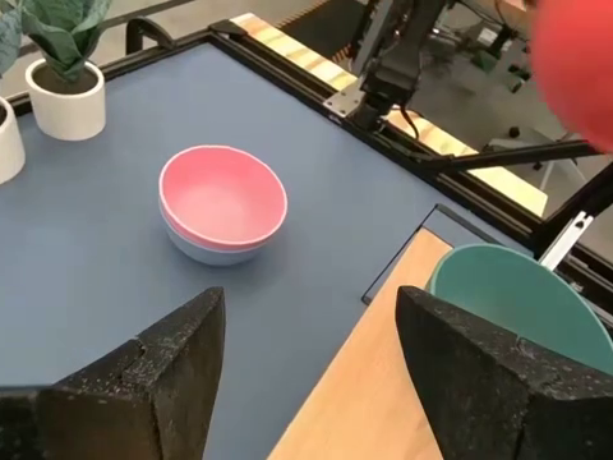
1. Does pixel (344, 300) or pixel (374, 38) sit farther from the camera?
Pixel (374, 38), I'd say.
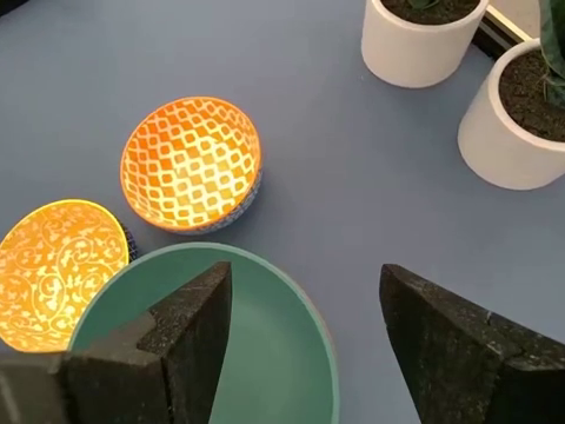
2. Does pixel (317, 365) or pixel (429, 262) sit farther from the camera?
Pixel (429, 262), I'd say.
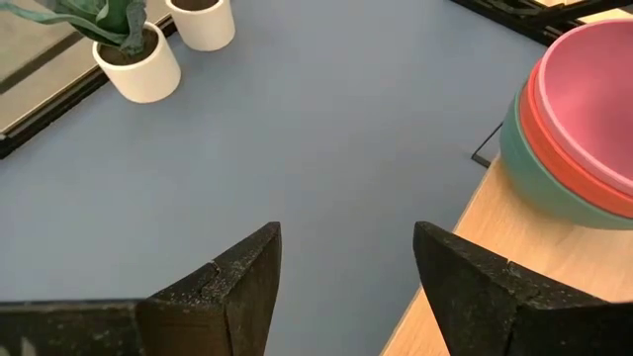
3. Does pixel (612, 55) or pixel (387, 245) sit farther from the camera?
Pixel (387, 245), I'd say.
